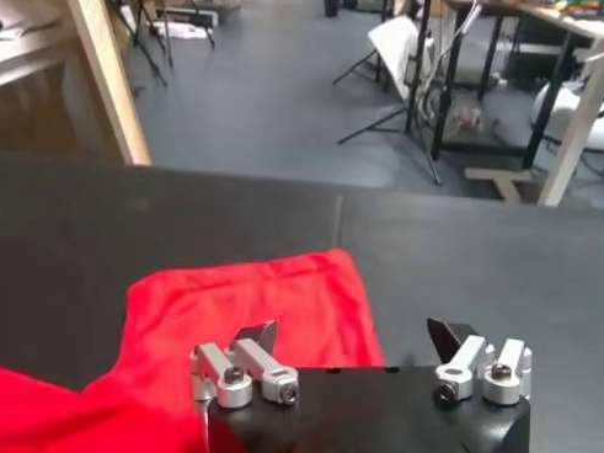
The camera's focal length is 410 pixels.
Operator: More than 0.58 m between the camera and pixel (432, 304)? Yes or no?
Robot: No.
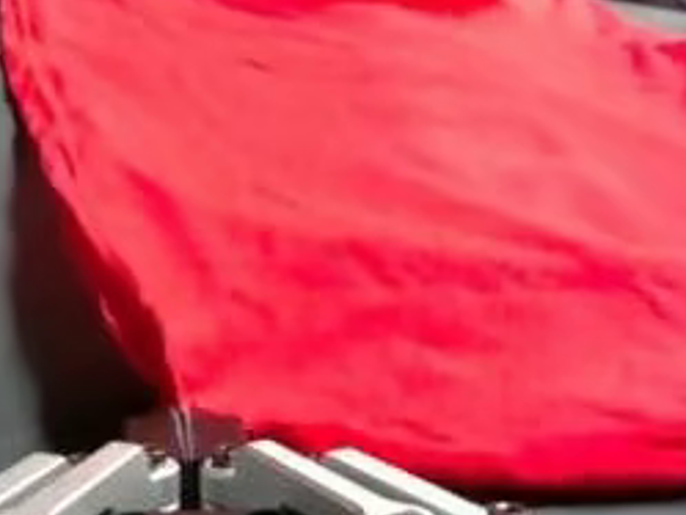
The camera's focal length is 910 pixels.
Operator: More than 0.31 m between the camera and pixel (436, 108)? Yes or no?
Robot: Yes.
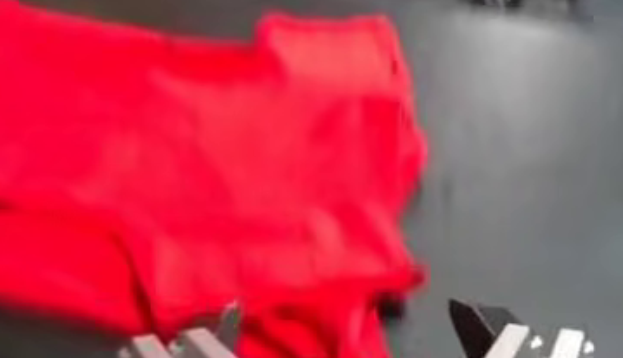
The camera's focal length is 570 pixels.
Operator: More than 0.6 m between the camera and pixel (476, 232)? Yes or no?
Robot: No.
